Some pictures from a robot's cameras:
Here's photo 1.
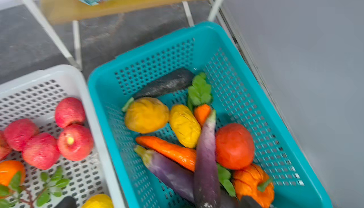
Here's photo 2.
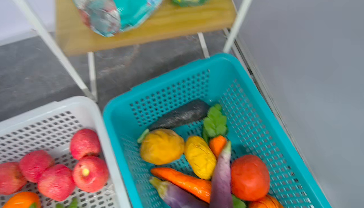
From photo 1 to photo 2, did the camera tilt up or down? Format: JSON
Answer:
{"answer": "up"}
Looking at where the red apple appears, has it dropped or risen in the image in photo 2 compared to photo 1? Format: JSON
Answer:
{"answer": "dropped"}
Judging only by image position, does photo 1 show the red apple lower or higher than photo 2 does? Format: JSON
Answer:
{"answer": "higher"}
